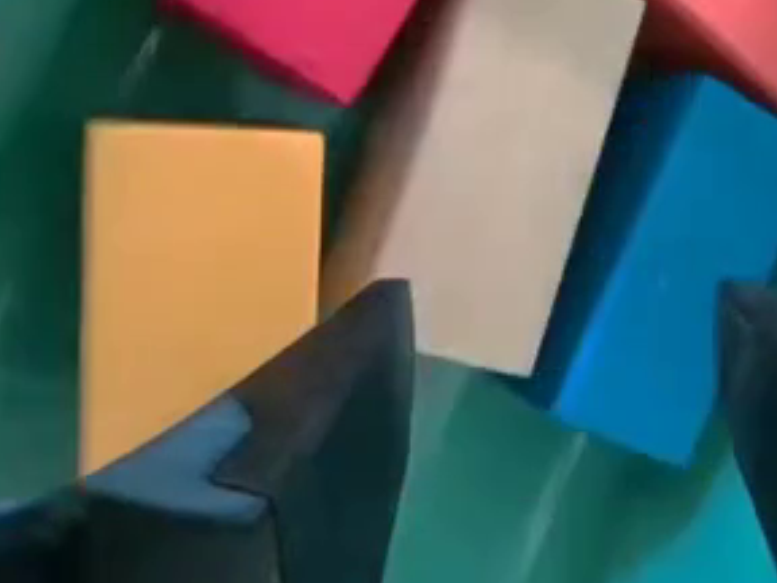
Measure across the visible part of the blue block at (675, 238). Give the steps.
Physical size ≈ 6.1 cm
Edges: (597, 433), (734, 92)
Size in the image = √((734 - 597)² + (433 - 92)²) = 367 px
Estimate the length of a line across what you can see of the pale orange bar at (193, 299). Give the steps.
Physical size ≈ 2.7 cm
Edges: (85, 297), (314, 302)
Size in the image = √((314 - 85)² + (302 - 297)²) = 229 px
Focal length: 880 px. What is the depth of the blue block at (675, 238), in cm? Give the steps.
Distance from the camera = focal length · physical size / size in the image = 880 · 6.1 / 367 = 14.6 cm
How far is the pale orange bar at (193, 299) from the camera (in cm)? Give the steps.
Distance from the camera = focal length · physical size / size in the image = 880 · 2.7 / 229 = 10.4 cm
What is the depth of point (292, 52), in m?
0.115
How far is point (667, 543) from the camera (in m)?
0.163
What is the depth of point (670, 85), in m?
0.148
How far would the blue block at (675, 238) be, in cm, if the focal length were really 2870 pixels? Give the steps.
Distance from the camera = focal length · physical size / size in the image = 2870 · 6.1 / 367 = 47.7 cm
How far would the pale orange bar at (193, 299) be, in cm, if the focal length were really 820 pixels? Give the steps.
Distance from the camera = focal length · physical size / size in the image = 820 · 2.7 / 229 = 9.7 cm
